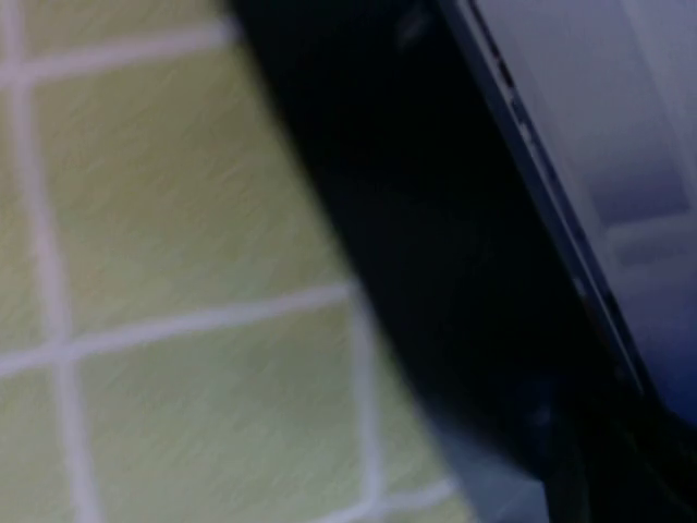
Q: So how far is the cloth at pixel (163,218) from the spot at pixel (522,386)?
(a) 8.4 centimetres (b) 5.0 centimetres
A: a
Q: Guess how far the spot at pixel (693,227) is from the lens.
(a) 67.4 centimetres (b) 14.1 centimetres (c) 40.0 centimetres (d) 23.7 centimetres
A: b
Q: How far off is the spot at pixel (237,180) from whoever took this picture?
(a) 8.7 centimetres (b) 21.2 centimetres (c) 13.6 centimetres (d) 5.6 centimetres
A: c
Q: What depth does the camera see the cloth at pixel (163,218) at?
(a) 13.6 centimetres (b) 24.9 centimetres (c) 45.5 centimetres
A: a
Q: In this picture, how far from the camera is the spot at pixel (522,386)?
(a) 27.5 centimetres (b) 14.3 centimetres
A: b
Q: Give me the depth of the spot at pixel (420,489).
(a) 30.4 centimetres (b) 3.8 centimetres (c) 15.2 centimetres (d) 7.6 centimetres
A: c
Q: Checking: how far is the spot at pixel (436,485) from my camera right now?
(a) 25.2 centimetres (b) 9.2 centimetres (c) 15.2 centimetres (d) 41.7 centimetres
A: c
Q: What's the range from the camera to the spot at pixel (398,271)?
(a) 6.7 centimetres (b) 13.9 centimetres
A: b
